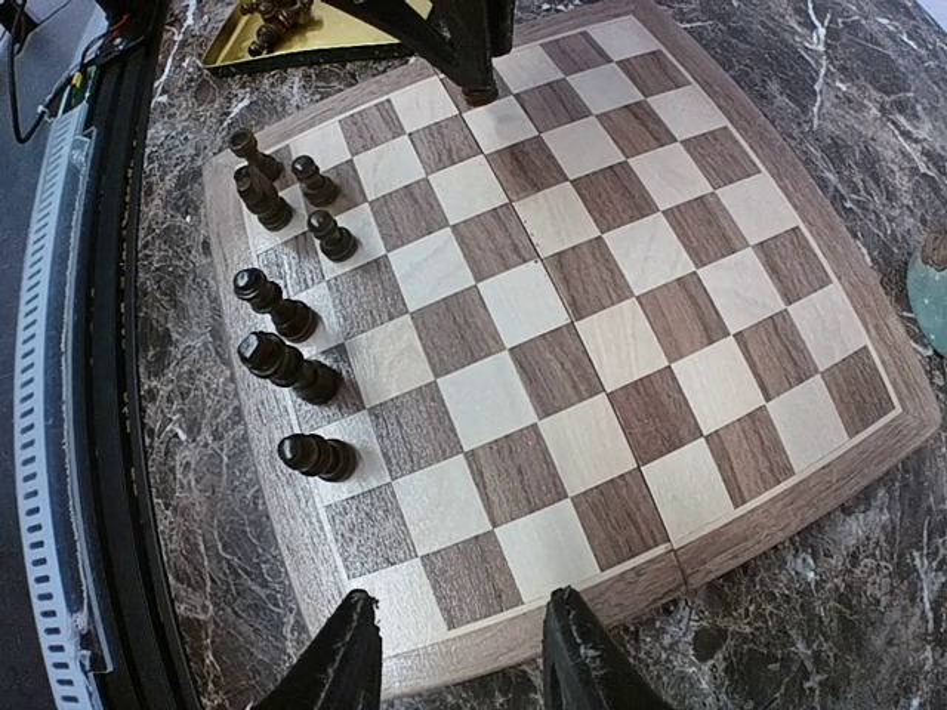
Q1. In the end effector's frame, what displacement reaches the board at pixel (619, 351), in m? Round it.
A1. 0.06 meters right, 0.01 meters up and 0.11 meters forward to reach the board at pixel (619, 351).

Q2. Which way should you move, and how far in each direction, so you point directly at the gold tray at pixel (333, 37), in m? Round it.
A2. Approximately 0.09 meters left and 0.16 meters up.

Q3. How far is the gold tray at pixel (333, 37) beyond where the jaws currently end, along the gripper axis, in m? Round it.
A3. Around 0.31 meters to go.

